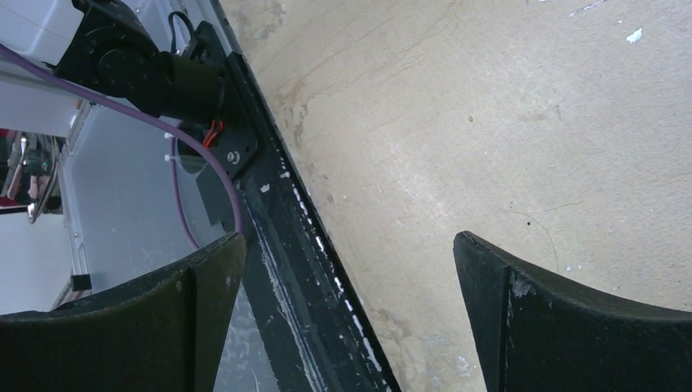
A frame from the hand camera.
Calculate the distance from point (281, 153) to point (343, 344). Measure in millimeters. Approx. 178 millimeters.
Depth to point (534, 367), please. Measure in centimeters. Approx. 8.5 centimeters.
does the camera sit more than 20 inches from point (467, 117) No.
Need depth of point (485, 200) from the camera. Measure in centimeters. Approx. 21.8 centimeters.
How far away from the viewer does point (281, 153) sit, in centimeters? Approx. 33.5 centimeters.
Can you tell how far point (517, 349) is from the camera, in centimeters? Approx. 9.4 centimeters.
